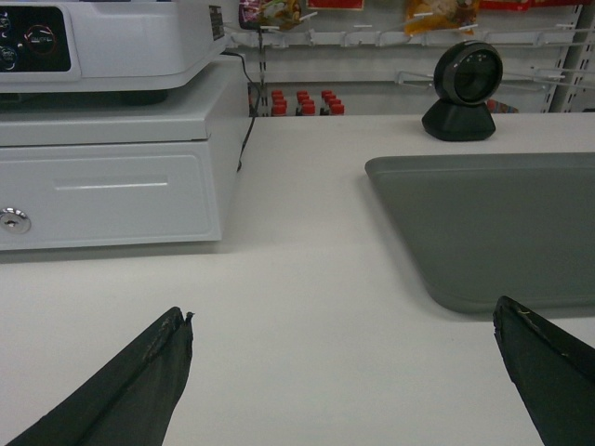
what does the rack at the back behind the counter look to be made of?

It seems to be made of white-painted metal.

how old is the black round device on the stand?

can't tell from the photo

Please report the distance between the lens and pixel column 325, row 262.

around 30.4 cm

How far away from the viewer does the white cash drawer located at column 103, row 186 sit?

around 26.8 cm

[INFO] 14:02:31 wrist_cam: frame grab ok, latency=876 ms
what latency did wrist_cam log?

876 ms

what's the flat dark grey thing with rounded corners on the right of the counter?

It looks like a shallow tray or a mat.

